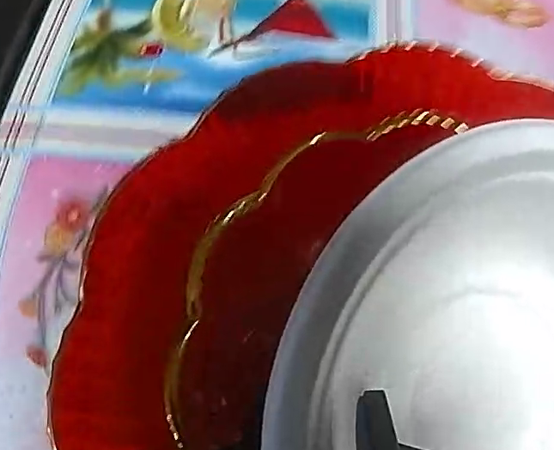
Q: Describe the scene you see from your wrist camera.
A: A red, scalloped dish with gold trim sits on a colorful printed surface, with a round silvery-white dish or lid over its right side. The printed surface shows flowers on pink and a beach-like picture with blue water. A small dark object pokes in at the bottom edge of the view.
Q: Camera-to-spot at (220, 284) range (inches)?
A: Looking through the camera, the spot at (220, 284) is about 5.5 inches away.
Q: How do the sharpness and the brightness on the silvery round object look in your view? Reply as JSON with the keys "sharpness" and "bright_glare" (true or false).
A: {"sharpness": "somewhat soft", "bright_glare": true}
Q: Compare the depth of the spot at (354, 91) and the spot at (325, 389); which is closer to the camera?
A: The spot at (354, 91) and the spot at (325, 389) differ in depth, and the closer of them is the spot at (325, 389).
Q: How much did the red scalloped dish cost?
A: I can't tell its price from this photo.
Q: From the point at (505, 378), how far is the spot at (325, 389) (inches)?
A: The estimated distance from the spot at (325, 389) to the point at (505, 378) is 3.2 inches.
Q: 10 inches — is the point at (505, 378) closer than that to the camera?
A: yes
